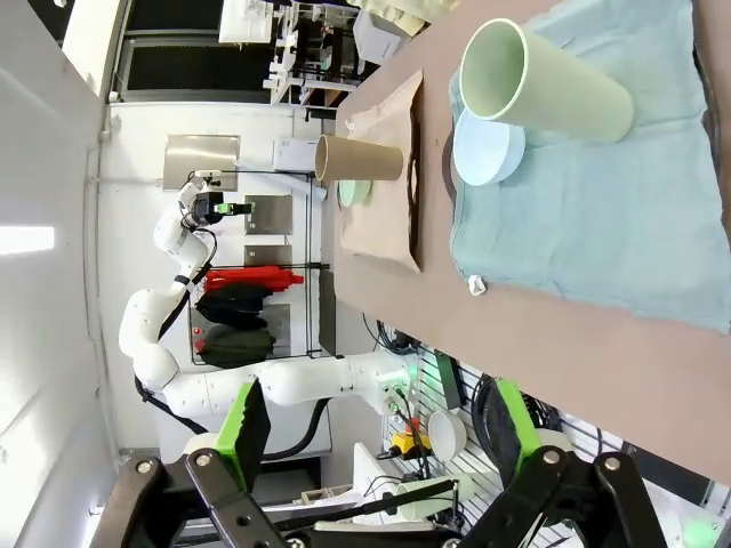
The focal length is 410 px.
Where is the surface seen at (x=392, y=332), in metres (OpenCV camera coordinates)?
(0.062, 0.136, 1.139)

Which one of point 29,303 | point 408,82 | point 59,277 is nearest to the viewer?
point 408,82

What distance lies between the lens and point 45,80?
1.919m

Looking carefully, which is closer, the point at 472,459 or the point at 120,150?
the point at 472,459

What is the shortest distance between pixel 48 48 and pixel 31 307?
1.762 meters

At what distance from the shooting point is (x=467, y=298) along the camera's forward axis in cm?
61.1

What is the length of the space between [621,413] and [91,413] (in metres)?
3.948

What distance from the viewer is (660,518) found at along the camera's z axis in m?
0.388

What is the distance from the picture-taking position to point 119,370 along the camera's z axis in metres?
3.643

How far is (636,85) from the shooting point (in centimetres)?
30.5

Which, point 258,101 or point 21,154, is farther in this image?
point 258,101

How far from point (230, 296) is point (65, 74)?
8.426 ft

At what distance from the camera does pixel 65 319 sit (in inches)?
106.18

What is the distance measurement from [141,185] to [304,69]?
2014mm

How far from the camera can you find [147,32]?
3.334m

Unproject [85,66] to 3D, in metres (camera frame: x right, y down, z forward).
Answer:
(-2.635, -2.010, 2.809)

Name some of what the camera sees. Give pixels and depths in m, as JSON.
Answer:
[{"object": "pale green tumbler", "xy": [548, 86], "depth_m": 0.258}]

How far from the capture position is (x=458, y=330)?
0.636 metres
